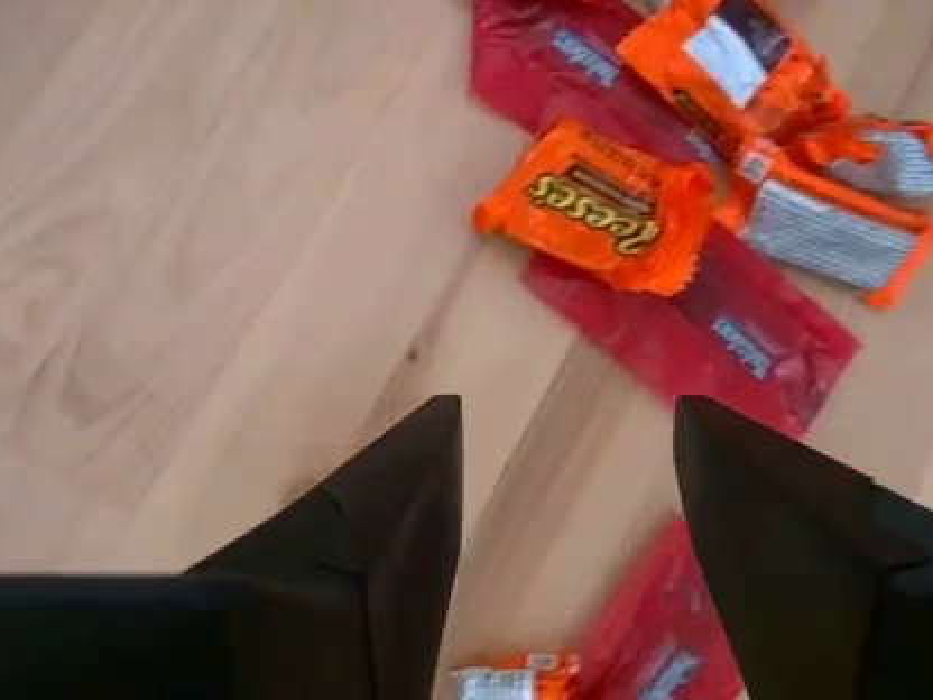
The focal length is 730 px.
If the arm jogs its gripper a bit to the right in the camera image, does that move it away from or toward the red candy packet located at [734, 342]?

toward

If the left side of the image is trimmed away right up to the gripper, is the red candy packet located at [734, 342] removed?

no

